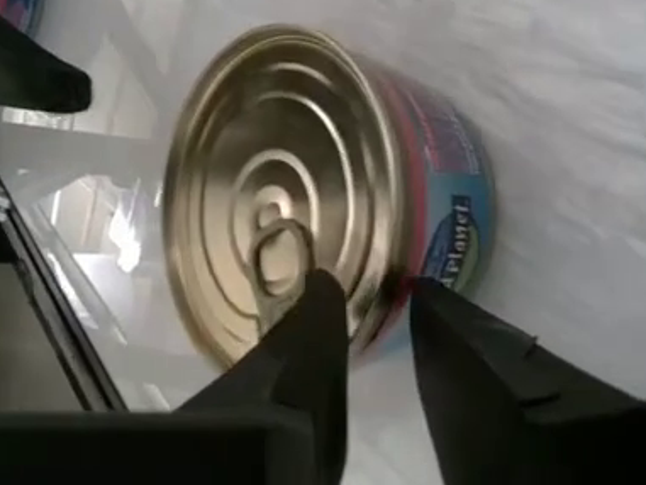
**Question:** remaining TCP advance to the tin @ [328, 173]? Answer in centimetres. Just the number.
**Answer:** 1.6

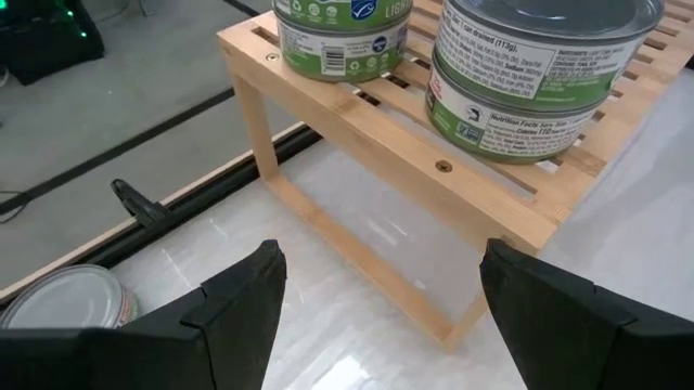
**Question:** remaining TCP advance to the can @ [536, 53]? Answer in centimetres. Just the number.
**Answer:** 4.4

